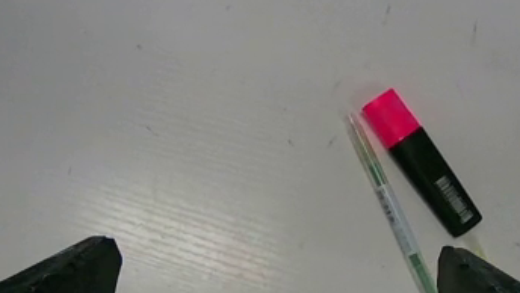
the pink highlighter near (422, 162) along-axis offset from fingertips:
17 cm
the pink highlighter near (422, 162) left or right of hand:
right
